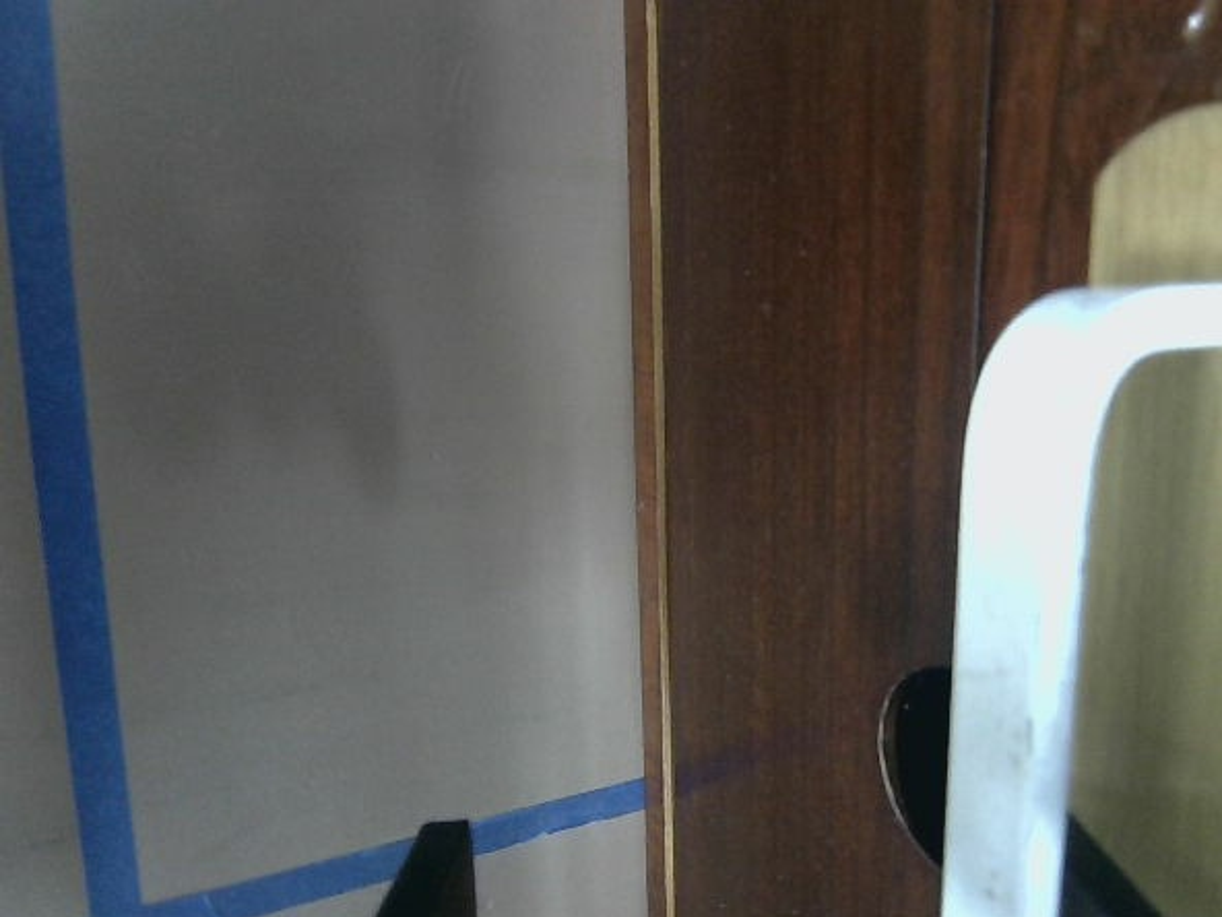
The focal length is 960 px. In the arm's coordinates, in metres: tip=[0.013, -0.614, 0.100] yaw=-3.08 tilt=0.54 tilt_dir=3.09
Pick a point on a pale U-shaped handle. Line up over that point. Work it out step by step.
Pale U-shaped handle: at (1047, 383)
Going straight down, the gripper lands at: (506, 663)
Gap right in the picture: about 0.009 m
Gap up in the picture: about 0.079 m
Picture right, in the arm's axes = (cos(yaw), sin(yaw)) = (cos(-3.08), sin(-3.08)) = (-0.998, -0.062)
Picture up, in the arm's axes = (-sin(yaw), cos(yaw)) = (0.062, -0.998)
Move = gap right * picture right + gap up * picture up = 0.009 * (-0.998, -0.062) + 0.079 * (0.062, -0.998) = (-0.004, -0.079) m
New position = tip + move = (0.013, -0.614) + (-0.004, -0.079) = (0.009, -0.693) m
Length of the move = sqrt((-0.004)^2 + (-0.079)^2) = 0.079 m
Lined up before the move (within 0.02 m)? 0.079 >= 0.02, so no
